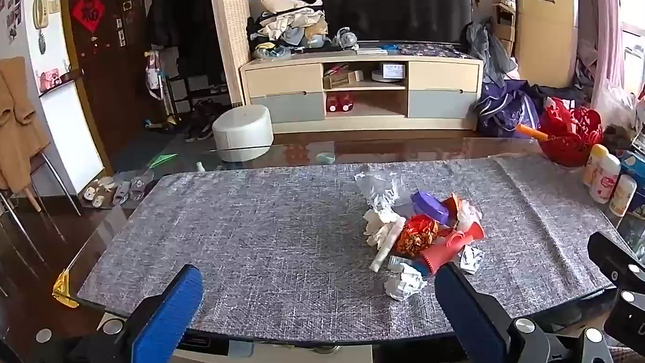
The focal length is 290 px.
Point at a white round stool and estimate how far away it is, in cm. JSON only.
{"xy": [244, 134], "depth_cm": 134.0}
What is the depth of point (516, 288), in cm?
30.6
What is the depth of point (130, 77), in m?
1.943
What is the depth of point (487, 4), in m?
1.577
